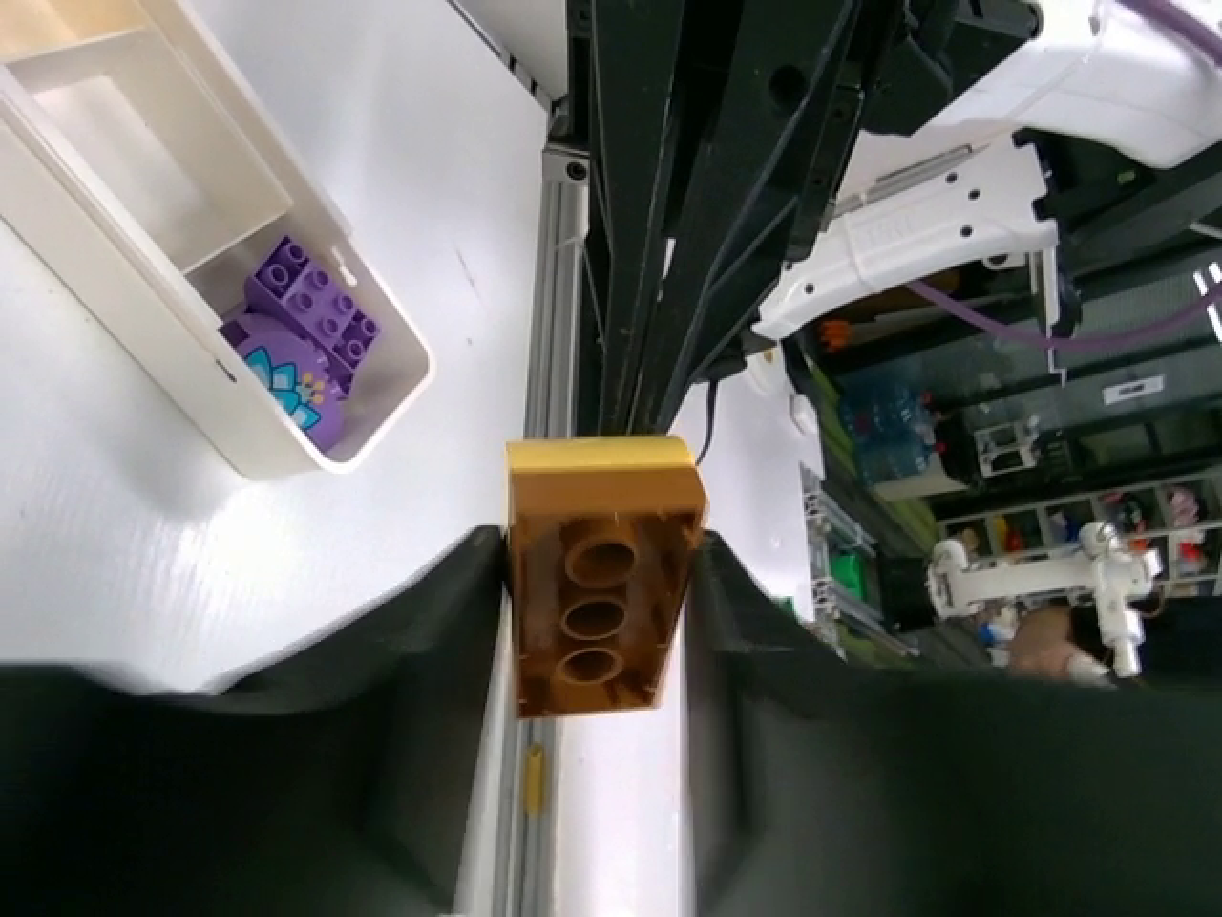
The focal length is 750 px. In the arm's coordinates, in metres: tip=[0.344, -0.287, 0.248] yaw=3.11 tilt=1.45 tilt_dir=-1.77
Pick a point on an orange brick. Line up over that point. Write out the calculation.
Orange brick: at (602, 595)
Spot straight below the gripper: (87, 681)
Offset right in the picture ~ -0.005 m (as if seen from straight overhead; perspective puts the point's pixel right of the landing spot)
Offset up in the picture ~ -0.012 m (as if seen from straight overhead; perspective puts the point's pixel above the landing spot)
Picture right, in the arm's axes = (cos(yaw), sin(yaw)) = (cos(3.11), sin(3.11)) = (-1.000, 0.032)
Picture up, in the arm's axes = (-sin(yaw), cos(yaw)) = (-0.032, -1.000)
Move = offset right * picture right + offset up * picture up = -0.005 * (-1.000, 0.032) + (-0.012) * (-0.032, -1.000) = (0.005, 0.012) m
New position = tip + move = (0.344, -0.287) + (0.005, 0.012) = (0.349, -0.275) m
Length of the move = sqrt(0.005**2 + 0.012**2) = 0.013 m
Already lined up (within 0.02 m)? 0.013 < 0.02, so yes
